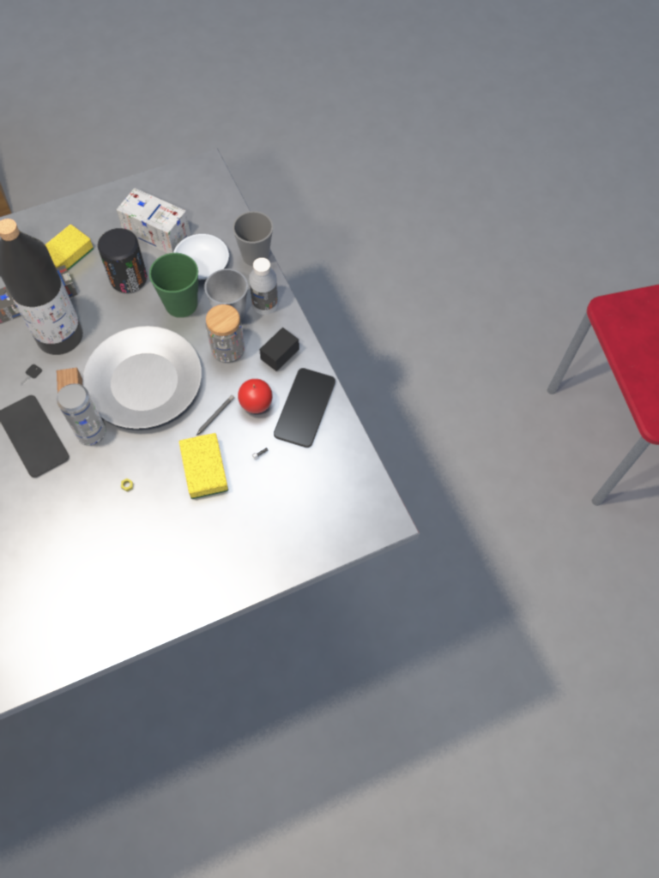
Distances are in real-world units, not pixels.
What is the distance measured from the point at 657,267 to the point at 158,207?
6.193 ft

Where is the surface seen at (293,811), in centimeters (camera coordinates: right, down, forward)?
(-8.8, 92.6, 212.9)

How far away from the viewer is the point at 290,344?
1.57 m

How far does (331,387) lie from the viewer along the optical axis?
1566mm

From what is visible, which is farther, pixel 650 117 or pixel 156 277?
pixel 650 117

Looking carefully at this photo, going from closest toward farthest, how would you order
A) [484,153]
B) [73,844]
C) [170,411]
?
1. [170,411]
2. [73,844]
3. [484,153]

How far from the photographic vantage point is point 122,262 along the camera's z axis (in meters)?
1.57

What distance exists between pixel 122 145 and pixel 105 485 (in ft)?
6.52

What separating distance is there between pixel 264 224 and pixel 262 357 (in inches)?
10.83

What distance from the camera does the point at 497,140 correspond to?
311.7cm

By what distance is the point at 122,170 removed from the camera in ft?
9.92

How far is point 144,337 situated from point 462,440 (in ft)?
4.11

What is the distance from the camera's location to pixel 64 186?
298.7cm

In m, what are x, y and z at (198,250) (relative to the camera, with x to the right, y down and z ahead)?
(-0.260, -0.374, 1.700)

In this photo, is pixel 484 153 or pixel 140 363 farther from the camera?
pixel 484 153

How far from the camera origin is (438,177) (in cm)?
303.6

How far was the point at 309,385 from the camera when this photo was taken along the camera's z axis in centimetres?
156.7
